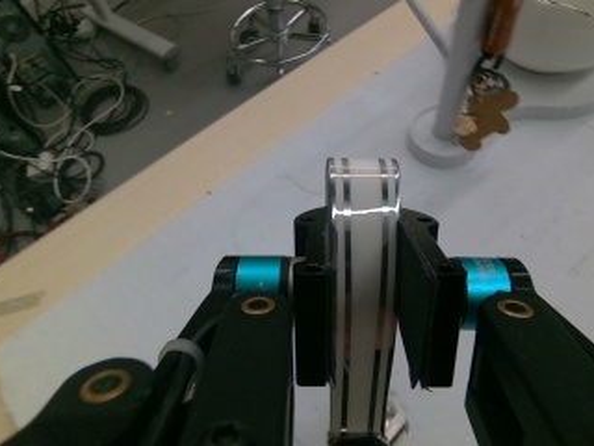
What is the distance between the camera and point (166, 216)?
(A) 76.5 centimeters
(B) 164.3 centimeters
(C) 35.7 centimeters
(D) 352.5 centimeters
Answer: C
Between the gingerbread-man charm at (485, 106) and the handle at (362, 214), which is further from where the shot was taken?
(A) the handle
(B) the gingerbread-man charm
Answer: B
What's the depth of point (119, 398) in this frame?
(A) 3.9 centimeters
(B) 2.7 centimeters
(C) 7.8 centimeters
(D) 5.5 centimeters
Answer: D
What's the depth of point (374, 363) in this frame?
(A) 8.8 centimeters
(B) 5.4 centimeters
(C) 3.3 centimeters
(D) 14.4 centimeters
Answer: A
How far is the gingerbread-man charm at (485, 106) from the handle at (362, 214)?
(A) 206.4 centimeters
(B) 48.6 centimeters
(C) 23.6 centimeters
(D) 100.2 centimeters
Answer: C
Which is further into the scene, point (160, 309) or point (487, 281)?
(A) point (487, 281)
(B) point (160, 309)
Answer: B
